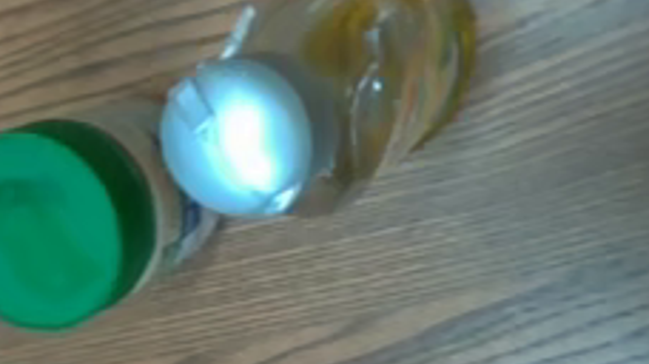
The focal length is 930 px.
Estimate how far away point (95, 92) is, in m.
0.369
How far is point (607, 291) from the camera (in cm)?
32.5
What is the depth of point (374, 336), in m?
0.355
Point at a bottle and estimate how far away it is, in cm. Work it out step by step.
Pixel: (69, 223)
Endpoints: (24, 129), (116, 302)
Size in the image = sqrt((116 - 24)^2 + (302 - 129)^2) = 196 px
True size ≈ 6.1 cm
Distance = focal length * true size / size in the image = 930 * 6.1 / 196 = 28.9 cm
